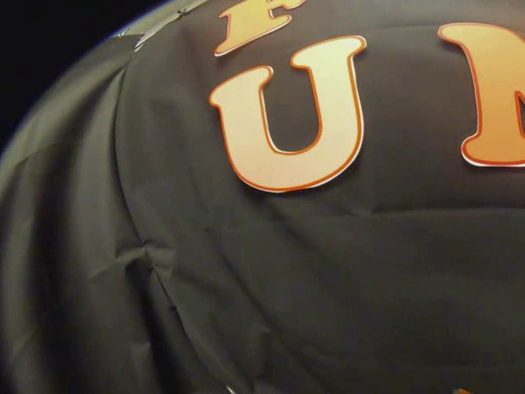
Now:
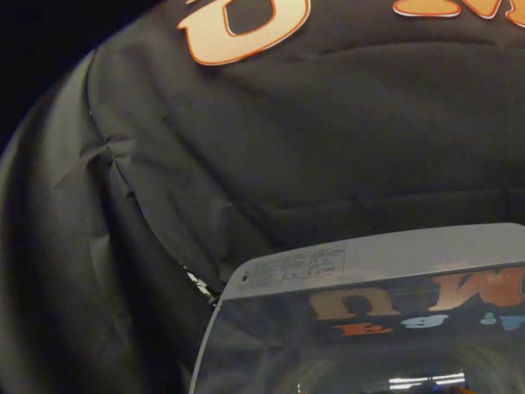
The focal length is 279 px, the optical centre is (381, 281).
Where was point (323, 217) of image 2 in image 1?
[360, 369]
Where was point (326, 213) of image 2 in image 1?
[363, 367]
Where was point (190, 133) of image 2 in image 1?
[233, 259]
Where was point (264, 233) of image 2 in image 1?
[305, 366]
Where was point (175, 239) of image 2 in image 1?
[214, 352]
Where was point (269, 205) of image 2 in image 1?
[309, 348]
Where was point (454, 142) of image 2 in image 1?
[497, 325]
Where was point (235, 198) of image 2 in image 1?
[277, 333]
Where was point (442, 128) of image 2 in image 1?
[489, 312]
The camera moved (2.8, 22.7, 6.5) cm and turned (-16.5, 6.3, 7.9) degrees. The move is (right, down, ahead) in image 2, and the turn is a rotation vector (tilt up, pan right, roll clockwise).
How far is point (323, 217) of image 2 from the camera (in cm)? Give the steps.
Match in image 1: (360, 369)
Lens distortion: too large to triangulate
Depth ≈ 59.8 cm
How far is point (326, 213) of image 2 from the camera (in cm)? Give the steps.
Match in image 1: (363, 367)
Lens distortion: too large to triangulate
Depth ≈ 59.1 cm
